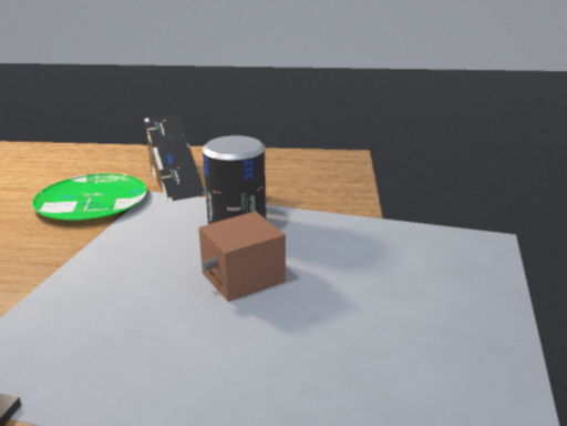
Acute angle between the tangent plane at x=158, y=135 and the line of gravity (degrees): 56 degrees
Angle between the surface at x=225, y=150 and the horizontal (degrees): 2 degrees
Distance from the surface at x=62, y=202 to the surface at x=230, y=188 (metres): 0.27 m
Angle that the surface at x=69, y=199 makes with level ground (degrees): 0 degrees
